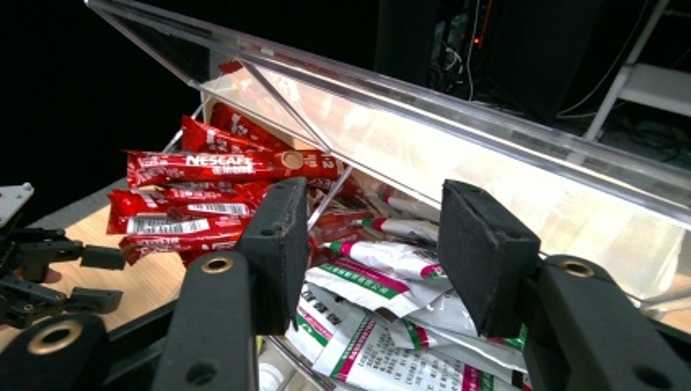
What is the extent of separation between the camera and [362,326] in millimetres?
171

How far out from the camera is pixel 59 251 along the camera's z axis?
13.77 inches

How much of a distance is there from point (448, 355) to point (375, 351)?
1.35 inches

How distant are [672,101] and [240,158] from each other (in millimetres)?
1784

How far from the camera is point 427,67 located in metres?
1.42

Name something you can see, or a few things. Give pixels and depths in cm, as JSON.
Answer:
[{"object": "red sticks", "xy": [220, 166], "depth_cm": 20.8}, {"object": "white sachets", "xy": [382, 269], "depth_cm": 17.1}]

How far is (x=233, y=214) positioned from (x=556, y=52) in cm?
161.3

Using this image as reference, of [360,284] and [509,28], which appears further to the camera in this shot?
[509,28]

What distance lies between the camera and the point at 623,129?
170.3cm

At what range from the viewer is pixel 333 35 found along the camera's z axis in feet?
4.72

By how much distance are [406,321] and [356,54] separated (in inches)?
59.07

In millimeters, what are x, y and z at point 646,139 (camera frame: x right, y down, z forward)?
(1410, -262, 1645)

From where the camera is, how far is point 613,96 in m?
1.44

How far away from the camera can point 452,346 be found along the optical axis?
16.0 cm

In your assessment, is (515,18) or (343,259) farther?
(515,18)

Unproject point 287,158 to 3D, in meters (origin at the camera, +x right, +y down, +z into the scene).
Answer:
(-0.036, -0.023, 0.224)

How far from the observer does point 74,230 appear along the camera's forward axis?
48.5 cm

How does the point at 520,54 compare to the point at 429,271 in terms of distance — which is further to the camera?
the point at 520,54
